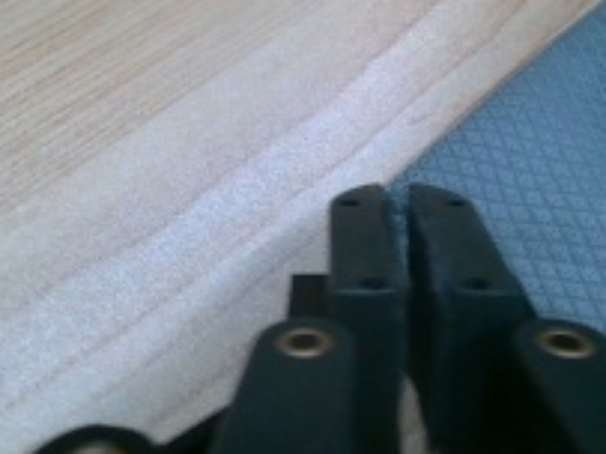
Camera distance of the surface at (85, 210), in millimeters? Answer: about 118 millimeters
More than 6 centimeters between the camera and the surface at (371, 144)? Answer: yes
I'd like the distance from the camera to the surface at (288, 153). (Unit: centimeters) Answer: about 12.4 centimeters
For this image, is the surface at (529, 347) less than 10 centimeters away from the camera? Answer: yes
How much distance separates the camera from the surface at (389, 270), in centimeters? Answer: about 7.7 centimeters
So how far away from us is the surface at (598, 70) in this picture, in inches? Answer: about 4.6 inches
